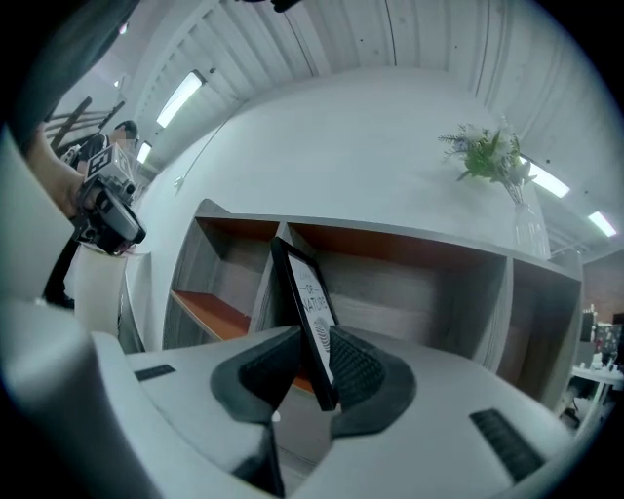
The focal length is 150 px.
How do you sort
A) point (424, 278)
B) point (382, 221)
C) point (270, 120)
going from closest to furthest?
point (424, 278)
point (382, 221)
point (270, 120)

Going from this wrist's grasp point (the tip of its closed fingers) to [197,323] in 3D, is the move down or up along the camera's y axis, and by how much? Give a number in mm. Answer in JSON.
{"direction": "down", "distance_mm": 84}

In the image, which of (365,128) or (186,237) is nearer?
(186,237)

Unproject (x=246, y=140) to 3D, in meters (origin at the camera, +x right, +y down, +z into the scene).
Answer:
(-0.386, -0.628, 0.681)

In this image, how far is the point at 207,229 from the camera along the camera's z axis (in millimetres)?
367

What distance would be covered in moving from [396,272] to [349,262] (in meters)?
0.093

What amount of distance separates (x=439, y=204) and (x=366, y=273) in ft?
0.760

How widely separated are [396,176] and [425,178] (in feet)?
0.243

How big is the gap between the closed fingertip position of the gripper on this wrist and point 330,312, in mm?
158

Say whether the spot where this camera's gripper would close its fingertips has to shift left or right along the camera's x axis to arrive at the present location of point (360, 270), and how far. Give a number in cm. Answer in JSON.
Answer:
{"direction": "right", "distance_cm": 9.8}

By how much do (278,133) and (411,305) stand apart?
823 millimetres

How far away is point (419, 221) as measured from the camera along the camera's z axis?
26.8 centimetres

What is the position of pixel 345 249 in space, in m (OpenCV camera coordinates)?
(0.058, -0.003, 0.263)

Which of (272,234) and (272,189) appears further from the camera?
(272,189)

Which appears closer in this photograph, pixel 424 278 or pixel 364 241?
pixel 364 241

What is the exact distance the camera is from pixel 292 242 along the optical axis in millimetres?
225

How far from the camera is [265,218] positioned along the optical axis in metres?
0.224

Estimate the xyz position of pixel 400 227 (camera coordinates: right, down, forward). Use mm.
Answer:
(98, -26, 153)

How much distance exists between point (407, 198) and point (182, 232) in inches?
37.16

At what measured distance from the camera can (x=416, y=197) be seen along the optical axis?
0.930ft

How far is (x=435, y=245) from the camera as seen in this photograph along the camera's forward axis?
5.66 inches

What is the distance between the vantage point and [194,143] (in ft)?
4.478

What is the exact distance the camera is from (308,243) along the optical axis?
0.279 m

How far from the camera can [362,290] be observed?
0.268 metres

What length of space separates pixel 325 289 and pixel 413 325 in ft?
0.589

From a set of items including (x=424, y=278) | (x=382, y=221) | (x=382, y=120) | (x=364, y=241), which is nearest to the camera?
(x=364, y=241)

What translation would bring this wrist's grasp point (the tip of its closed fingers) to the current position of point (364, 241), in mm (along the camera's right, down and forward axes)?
(78, -67, 95)
